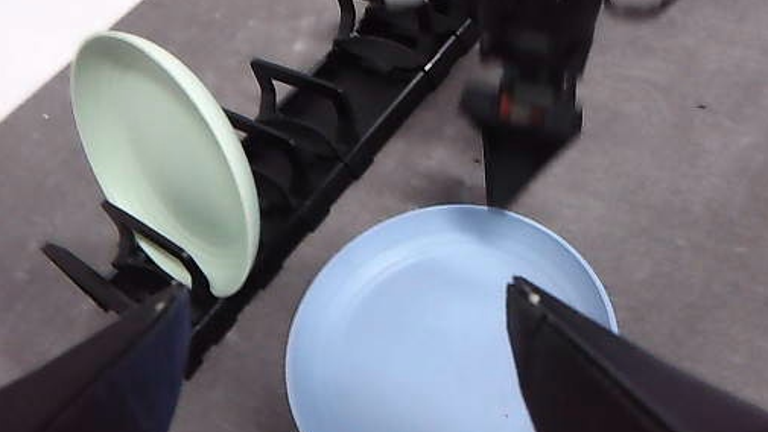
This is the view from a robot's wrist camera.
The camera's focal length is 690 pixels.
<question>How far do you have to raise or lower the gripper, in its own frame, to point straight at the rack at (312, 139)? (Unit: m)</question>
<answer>Move 0.107 m down.</answer>
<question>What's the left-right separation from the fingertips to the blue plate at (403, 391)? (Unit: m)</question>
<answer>0.033 m to the right.</answer>
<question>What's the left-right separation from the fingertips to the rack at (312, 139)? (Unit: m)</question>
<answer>0.031 m to the left.</answer>
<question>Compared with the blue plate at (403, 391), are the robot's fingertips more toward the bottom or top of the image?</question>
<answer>The robot's fingertips are closer to the top edge than the blue plate at (403, 391).</answer>
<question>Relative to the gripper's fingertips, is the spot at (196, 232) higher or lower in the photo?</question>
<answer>The spot at (196, 232) is higher in the photo.</answer>
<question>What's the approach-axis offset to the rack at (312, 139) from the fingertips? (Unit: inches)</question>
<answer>16.6 in.</answer>
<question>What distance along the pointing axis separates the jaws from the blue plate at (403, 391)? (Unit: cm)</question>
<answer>Close to 23.4 cm.</answer>
